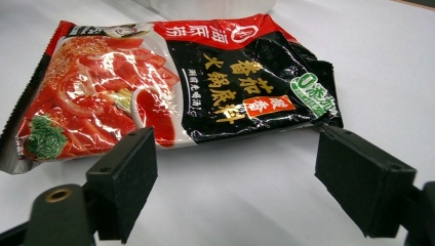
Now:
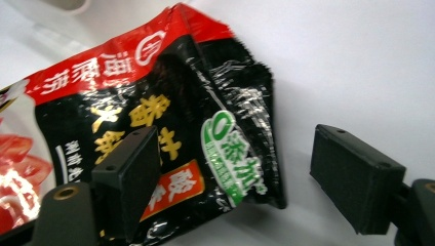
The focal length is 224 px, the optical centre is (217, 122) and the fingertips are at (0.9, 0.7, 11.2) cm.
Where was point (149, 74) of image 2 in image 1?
[243, 48]
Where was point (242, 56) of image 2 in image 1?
[311, 55]
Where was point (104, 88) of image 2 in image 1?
[212, 46]
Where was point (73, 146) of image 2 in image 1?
[192, 72]
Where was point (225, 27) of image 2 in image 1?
[294, 38]
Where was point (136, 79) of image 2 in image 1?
[232, 49]
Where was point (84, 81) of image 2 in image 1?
[200, 37]
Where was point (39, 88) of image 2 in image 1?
[164, 31]
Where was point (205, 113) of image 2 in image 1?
[293, 74]
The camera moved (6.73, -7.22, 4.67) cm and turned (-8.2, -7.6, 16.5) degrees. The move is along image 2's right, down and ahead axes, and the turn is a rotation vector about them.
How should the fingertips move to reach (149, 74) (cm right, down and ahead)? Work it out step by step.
Match in image 1: (243, 48)
Lens distortion: small
Corrected for the turn = (243, 48) rotated by (8.2, 7.6, -16.5) degrees = (247, 0)
Shift in x = 247 − 149 = 98 px
Pixels from centre = 247 − 217 = 30 px
Depth = (focal length × move right − pixels from centre × move ahead) ÷ shift = (224 × 6.73 − 30 × 4.67) ÷ 98 = (1507.52 − 140.1) ÷ 98 = 1367.42 ÷ 98 = 14.0 cm
Right of the camera = (x − centre x) × depth ÷ focal length = (149 − 217) × 14.0 ÷ 224 = -4.2 cm
Down from the camera = (y − centre y) × depth ÷ focal length = (74 − 122) × 14.0 ÷ 224 = -3.0 cm
From the fingertips = (right, down, depth) − fingertips = (-4.2, -3.0, 14.0) − (0.9, 0.7, 11.2) = (-5.1, -3.7, 2.8) cm
Between the fingers? no
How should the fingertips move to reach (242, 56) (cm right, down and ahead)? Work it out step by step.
Match in image 1: (311, 55)
Lens distortion: small
Corrected for the turn = (311, 55) rotated by (8.2, 7.6, -16.5) degrees = (324, -20)
Shift in x = 324 − 242 = 82 px
Pixels from centre = 324 − 217 = 107 px
Depth = (focal length × move right − pixels from centre × move ahead) ÷ shift = (224 × 6.73 − 107 × 4.67) ÷ 82 = (1507.52 − 499.69) ÷ 82 = 1007.83 ÷ 82 = 12.3 cm
Right of the camera = (x − centre x) × depth ÷ focal length = (242 − 217) × 12.3 ÷ 224 = 1.4 cm
Down from the camera = (y − centre y) × depth ÷ focal length = (56 − 122) × 12.3 ÷ 224 = -3.6 cm
From the fingertips = (right, down, depth) − fingertips = (1.4, -3.6, 12.3) − (0.9, 0.7, 11.2) = (0.5, -4.3, 1.1) cm
Between the fingers? no
